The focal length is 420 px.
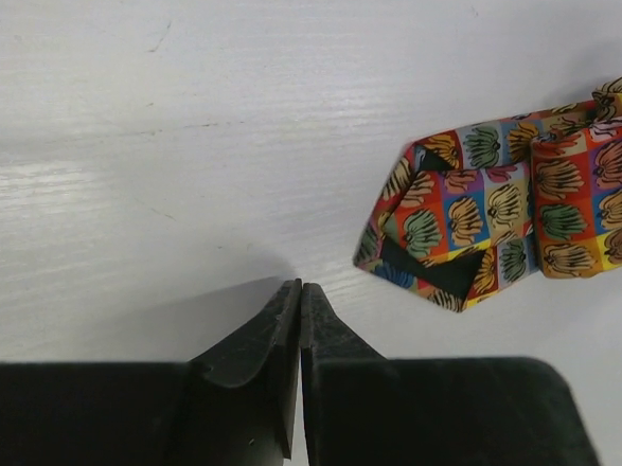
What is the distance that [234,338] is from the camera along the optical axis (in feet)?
0.30

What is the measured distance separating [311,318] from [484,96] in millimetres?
128

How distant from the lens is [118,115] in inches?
5.12

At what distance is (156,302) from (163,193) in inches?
1.45

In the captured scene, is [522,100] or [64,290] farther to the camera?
[522,100]

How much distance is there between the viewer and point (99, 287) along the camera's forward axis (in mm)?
134

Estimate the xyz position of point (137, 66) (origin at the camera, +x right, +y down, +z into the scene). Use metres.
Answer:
(-0.054, -0.052, 0.130)

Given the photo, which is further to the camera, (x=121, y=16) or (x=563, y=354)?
(x=563, y=354)

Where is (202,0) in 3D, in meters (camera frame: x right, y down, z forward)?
(-0.035, -0.075, 0.134)

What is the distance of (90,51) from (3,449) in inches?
5.00

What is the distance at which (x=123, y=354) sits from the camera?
0.14m

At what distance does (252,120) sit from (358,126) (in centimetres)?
4.0

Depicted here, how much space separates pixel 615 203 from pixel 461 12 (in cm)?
9.8

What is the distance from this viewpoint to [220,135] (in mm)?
141

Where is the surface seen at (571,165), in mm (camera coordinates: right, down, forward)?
(101, -26, 158)

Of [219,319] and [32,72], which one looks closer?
[32,72]

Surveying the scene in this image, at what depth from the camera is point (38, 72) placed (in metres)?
0.12

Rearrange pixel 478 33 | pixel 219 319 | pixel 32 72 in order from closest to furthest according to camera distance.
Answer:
pixel 32 72
pixel 219 319
pixel 478 33

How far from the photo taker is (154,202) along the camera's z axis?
0.14 meters

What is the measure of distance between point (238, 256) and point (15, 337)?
7.3cm

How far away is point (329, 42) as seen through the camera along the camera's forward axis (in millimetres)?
150

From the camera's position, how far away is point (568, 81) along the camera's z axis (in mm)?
188

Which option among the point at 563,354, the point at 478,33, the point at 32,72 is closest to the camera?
the point at 32,72
